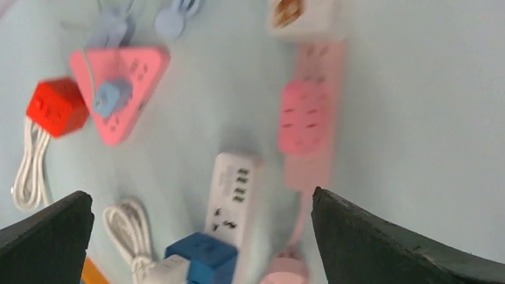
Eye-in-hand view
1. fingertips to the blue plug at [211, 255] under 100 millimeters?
No.
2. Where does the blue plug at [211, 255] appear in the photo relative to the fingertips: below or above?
Below.
